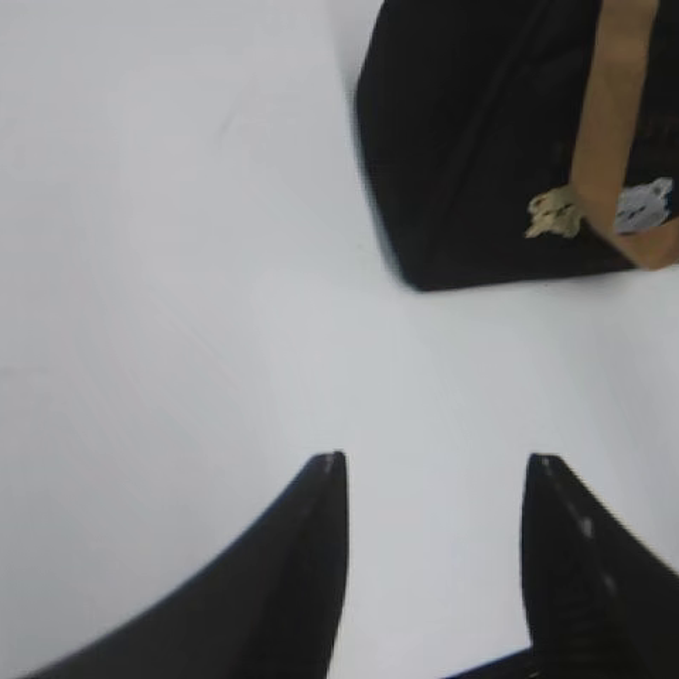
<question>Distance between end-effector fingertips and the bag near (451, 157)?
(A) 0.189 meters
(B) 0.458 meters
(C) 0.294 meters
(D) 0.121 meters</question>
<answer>A</answer>
